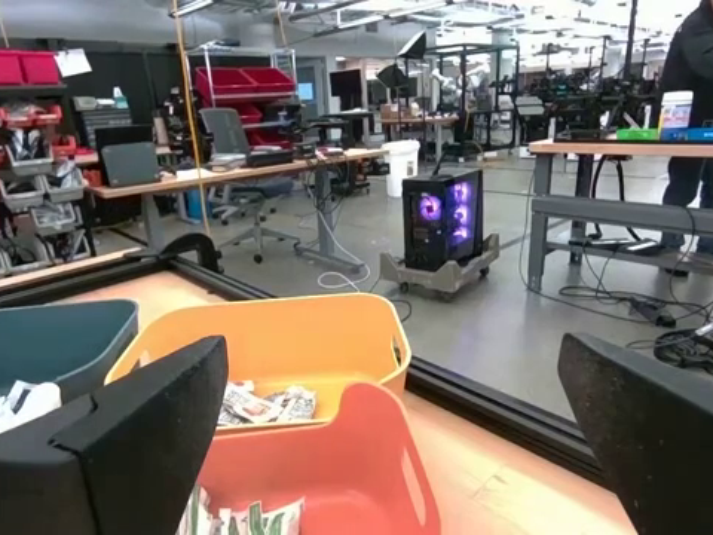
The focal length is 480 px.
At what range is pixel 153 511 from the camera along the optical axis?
0.243 ft

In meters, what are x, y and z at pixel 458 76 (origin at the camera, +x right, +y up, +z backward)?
(0.907, 1.709, -4.317)

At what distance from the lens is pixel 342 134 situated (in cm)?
328.6

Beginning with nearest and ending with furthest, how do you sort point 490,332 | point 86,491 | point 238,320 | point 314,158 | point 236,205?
point 86,491 → point 238,320 → point 490,332 → point 314,158 → point 236,205

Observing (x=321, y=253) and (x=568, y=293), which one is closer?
(x=568, y=293)

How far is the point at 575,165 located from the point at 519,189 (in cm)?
181.8

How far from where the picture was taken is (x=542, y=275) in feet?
8.16

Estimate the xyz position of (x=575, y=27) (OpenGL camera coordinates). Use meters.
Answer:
(1.850, 2.030, -4.087)

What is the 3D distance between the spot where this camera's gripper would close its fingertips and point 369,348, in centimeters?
33.2

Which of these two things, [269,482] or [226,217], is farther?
[226,217]

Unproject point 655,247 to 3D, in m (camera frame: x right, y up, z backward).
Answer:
(1.302, 0.088, -2.112)

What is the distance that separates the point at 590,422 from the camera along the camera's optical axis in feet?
0.31

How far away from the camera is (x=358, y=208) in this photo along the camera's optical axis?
13.769ft

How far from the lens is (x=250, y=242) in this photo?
11.575ft

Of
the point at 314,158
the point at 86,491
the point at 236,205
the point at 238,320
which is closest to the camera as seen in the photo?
the point at 86,491

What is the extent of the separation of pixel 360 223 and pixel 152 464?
3.66 meters

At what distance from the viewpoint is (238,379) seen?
0.44 m

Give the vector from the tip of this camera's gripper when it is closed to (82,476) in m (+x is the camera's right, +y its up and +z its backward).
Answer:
(-0.041, -0.006, 0.052)

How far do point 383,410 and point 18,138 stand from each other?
2.24 meters

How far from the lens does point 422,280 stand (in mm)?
2316

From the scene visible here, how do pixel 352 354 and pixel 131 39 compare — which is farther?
pixel 131 39

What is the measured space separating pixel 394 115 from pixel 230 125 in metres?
1.91

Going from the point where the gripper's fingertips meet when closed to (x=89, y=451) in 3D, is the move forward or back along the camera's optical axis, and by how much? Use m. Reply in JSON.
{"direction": "back", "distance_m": 0.051}

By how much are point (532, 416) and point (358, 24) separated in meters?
4.45

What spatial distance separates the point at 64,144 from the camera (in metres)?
2.04

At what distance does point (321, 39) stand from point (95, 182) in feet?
9.51

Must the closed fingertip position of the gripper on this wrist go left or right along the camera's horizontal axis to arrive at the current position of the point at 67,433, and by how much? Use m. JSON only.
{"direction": "left", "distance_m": 0.045}
